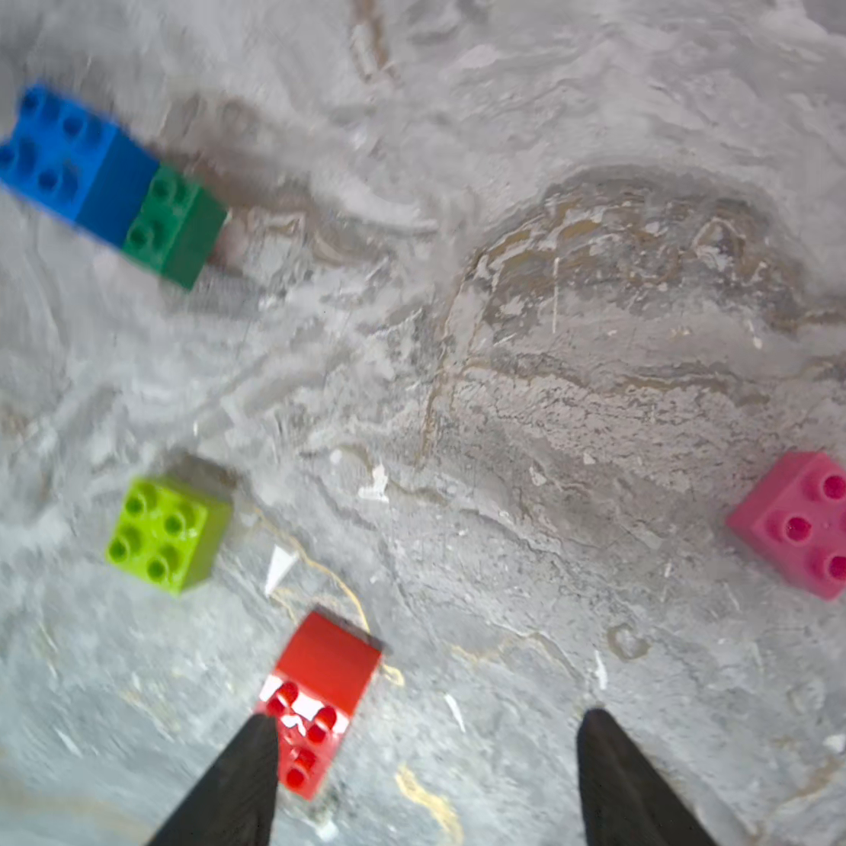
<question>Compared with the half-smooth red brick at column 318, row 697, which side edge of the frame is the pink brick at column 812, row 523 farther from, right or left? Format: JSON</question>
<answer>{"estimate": "left"}</answer>
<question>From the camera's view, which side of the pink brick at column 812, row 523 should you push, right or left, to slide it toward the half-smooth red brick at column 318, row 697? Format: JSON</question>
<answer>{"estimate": "right"}</answer>
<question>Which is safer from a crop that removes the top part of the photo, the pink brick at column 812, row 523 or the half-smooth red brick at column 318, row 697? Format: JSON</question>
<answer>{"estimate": "the half-smooth red brick"}</answer>
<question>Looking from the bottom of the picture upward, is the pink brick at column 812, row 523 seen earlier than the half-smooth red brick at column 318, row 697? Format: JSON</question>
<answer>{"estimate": "no"}</answer>
